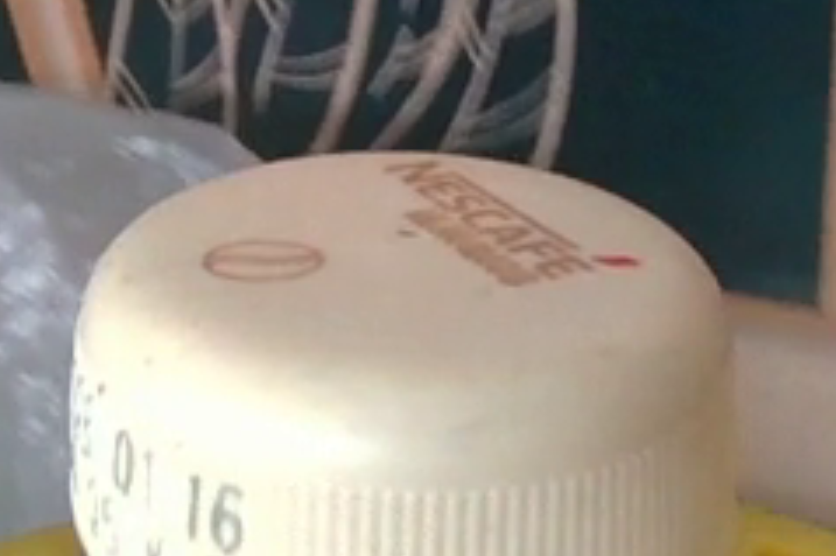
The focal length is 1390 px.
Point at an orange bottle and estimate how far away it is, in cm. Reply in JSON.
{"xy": [404, 400], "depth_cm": 6.1}
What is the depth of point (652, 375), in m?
0.065
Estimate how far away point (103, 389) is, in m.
0.068
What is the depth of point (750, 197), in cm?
49.8
